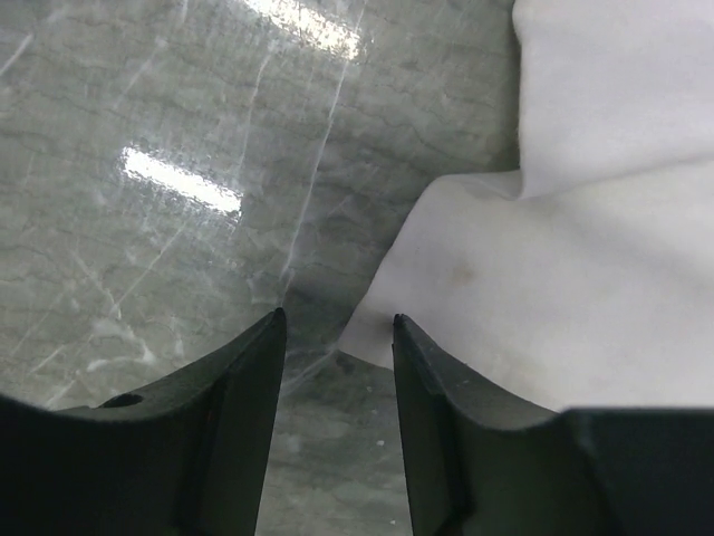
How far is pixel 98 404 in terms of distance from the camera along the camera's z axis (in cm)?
16.0

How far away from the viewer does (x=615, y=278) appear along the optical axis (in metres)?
0.155

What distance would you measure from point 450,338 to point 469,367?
6.4cm

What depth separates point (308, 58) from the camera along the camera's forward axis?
0.125 meters

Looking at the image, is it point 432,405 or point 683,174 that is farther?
point 683,174

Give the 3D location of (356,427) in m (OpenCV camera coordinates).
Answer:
(0.000, 0.061, 0.171)

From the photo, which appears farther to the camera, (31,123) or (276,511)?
(276,511)

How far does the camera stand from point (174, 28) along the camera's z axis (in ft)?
0.395

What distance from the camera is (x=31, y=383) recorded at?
6.13 inches

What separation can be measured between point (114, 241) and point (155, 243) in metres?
0.013

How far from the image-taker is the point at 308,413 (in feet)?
0.549

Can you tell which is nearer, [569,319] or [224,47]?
[224,47]

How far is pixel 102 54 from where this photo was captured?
4.78 inches

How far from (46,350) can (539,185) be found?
177mm

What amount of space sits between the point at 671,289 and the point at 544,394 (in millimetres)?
60

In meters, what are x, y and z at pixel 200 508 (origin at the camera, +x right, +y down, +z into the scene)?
(-0.026, 0.040, 0.072)

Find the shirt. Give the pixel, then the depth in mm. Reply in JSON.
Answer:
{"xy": [558, 257], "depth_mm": 151}

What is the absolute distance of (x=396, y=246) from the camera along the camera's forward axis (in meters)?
0.146
